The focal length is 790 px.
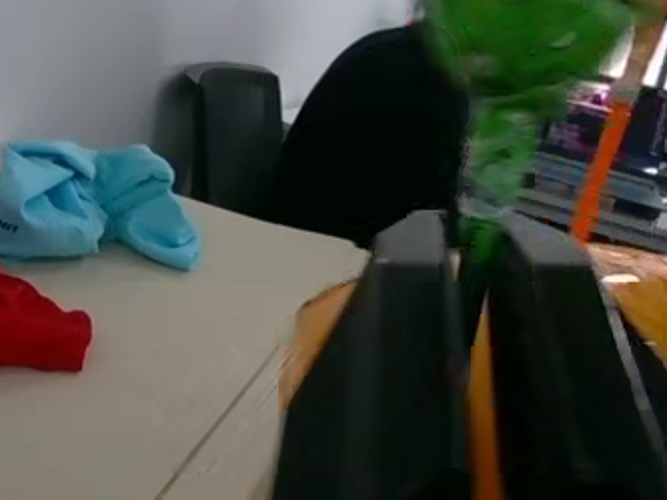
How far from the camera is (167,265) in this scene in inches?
28.60

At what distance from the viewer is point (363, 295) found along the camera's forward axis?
0.253 ft

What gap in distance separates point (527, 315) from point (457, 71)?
3.7 cm

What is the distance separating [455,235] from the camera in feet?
0.326

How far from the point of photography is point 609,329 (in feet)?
0.230

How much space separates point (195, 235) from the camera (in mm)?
748

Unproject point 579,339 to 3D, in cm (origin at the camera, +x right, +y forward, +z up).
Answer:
(2.2, 6.9, -0.8)

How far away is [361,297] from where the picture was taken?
7.7 cm

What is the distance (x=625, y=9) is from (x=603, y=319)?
42mm

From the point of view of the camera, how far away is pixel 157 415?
49.9 centimetres

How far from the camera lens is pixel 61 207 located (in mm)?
682

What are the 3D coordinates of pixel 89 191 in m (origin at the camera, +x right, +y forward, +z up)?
(-0.217, 0.728, 0.054)

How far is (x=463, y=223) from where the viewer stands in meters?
0.098

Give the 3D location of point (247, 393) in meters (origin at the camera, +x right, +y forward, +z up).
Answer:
(-0.057, 0.548, -0.095)
